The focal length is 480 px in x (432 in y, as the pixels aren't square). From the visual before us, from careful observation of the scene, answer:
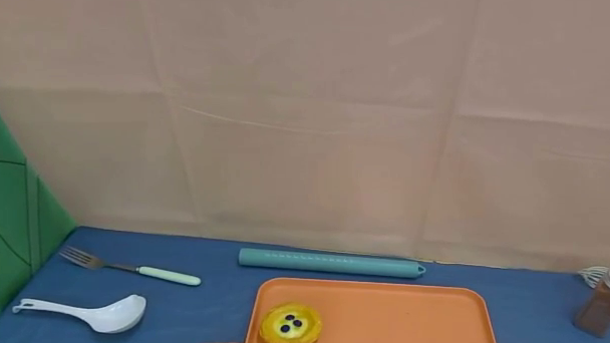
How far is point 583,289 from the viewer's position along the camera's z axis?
0.635 m

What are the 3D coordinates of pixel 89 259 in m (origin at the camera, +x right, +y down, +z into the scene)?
(-0.292, 0.137, 0.695)

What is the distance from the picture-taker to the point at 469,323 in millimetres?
575

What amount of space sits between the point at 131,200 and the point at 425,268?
1.399 feet

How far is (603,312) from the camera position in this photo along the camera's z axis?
1.798 feet

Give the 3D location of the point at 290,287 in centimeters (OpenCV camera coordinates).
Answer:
(-2.0, 16.9, 61.7)

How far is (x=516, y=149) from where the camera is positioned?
56.6 centimetres

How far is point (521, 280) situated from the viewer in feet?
2.215

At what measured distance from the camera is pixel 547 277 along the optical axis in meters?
0.672

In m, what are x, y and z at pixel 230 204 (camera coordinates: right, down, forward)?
(-0.102, 0.052, 0.687)

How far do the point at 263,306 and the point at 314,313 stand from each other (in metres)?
0.068

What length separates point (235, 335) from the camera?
0.567m

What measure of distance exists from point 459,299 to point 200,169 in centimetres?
39.4

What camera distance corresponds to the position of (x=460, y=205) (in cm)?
63.0

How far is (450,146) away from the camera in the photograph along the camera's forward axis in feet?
1.901
